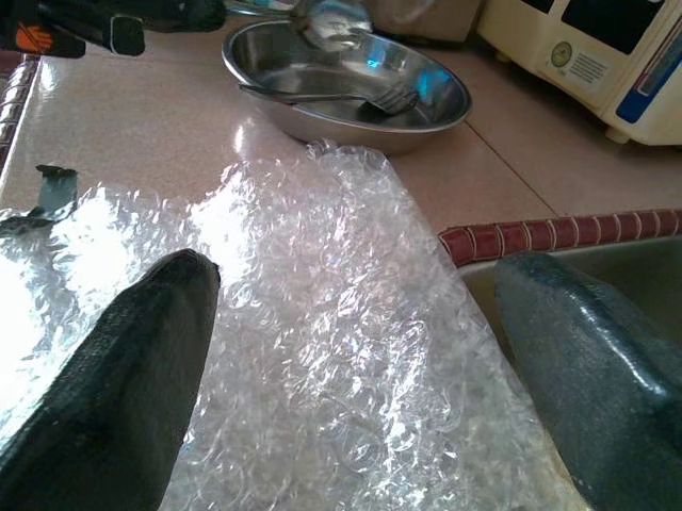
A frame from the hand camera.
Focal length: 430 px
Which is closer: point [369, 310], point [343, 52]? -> Point [369, 310]
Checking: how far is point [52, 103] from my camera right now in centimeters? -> Around 24.5cm
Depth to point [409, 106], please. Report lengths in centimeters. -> Around 31.3cm
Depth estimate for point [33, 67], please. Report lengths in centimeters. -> Around 27.2cm
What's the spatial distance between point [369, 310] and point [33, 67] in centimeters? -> Around 28.4cm
